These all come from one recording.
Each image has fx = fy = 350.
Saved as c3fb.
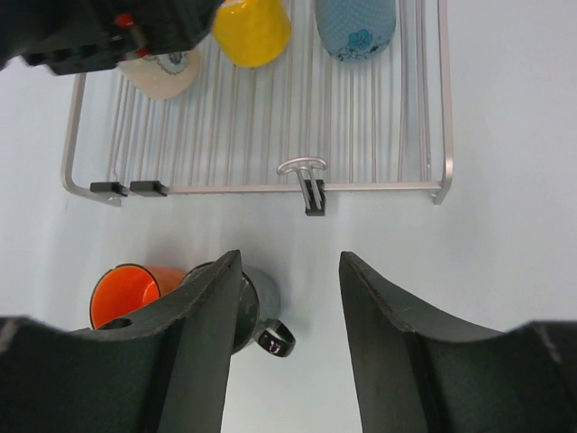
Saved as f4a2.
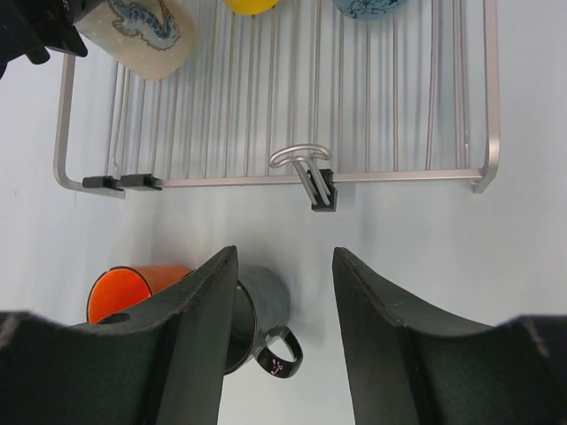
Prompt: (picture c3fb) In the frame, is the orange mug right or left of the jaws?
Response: left

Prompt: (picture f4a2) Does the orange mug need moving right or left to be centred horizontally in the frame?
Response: right

